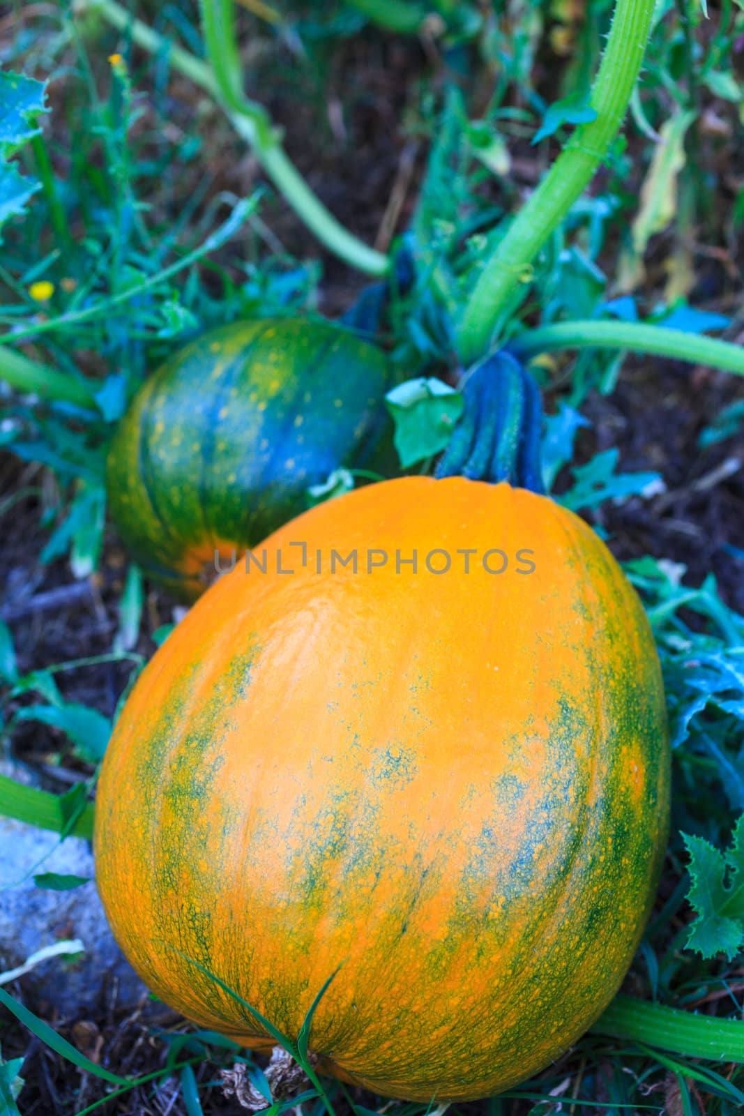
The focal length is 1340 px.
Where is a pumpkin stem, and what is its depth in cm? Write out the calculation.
Position in the image: (498, 427)
Endpoints: (492, 483), (505, 353)
Span in pixels = √((505 − 492)² + (483 − 353)²) = 131 px
Actual span ≈ 6.7 cm
Depth = focal length × actual span ÷ span in pixels = 1340 × 6.7 ÷ 131 = 68.5 cm
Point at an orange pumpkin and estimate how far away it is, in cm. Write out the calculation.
Position in the image: (395, 789)
Endpoints: (270, 1043), (533, 494)
Span in pixels = √((533 − 270)² + (1043 − 494)²) = 609 px
Actual span ≈ 26.0 cm
Depth = focal length × actual span ÷ span in pixels = 1340 × 26.0 ÷ 609 = 57.2 cm
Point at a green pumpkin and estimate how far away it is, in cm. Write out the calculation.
Position in the image: (241, 441)
Endpoints: (123, 537), (364, 340)
Span in pixels = √((364 − 123)² + (537 − 340)²) = 311 px
Actual span ≈ 17.2 cm
Depth = focal length × actual span ÷ span in pixels = 1340 × 17.2 ÷ 311 = 74.1 cm
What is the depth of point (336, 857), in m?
0.55
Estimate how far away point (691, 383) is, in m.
0.94
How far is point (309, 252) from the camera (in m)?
1.01
